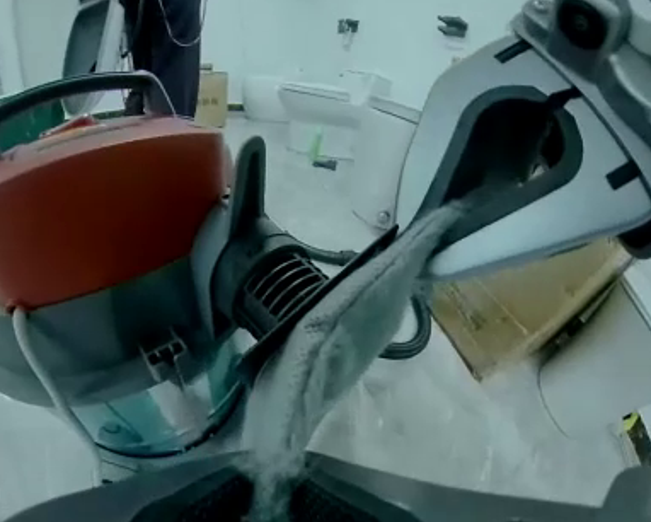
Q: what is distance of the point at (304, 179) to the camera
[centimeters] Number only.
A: 134.1
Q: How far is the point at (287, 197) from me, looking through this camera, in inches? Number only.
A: 44.2
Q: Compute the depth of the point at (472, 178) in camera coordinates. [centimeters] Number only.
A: 11.0
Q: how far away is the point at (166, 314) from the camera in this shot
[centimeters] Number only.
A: 12.5
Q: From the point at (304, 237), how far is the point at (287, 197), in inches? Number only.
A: 12.7
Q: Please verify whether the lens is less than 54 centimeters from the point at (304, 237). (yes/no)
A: no
